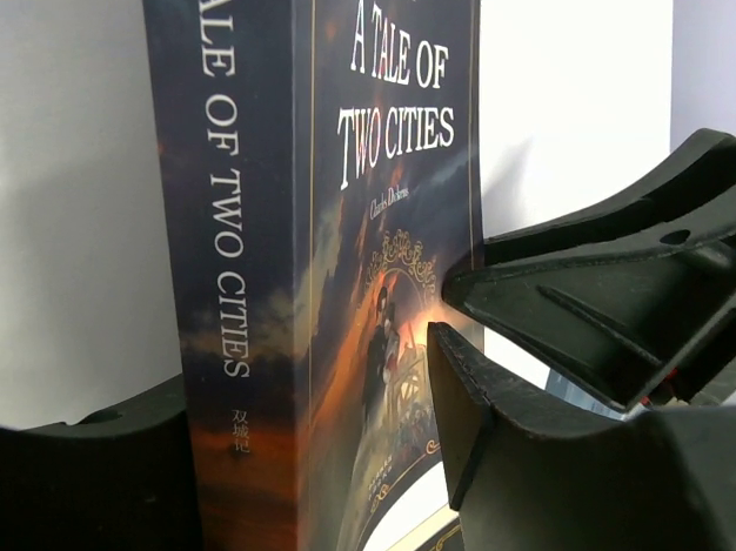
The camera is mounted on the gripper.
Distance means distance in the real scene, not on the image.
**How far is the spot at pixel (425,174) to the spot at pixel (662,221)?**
That's roughly 11.2 centimetres.

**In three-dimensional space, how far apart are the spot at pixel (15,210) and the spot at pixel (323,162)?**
They're about 7.2 centimetres apart.

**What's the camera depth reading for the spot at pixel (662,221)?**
Close to 18.1 centimetres.

